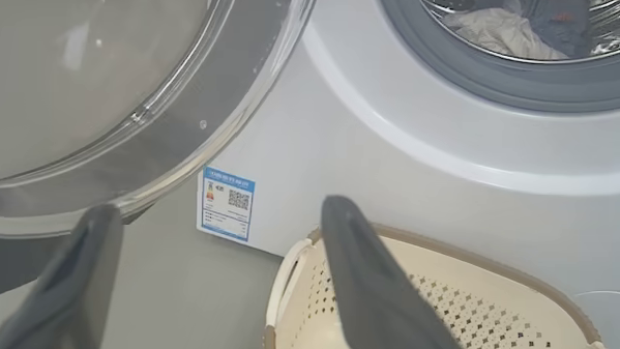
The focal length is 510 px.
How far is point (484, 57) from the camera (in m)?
0.47
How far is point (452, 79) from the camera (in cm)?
44.9
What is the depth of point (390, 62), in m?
0.46
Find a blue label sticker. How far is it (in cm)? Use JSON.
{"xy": [224, 188], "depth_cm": 60.3}
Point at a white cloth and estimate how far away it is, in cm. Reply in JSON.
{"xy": [496, 28], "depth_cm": 55.5}
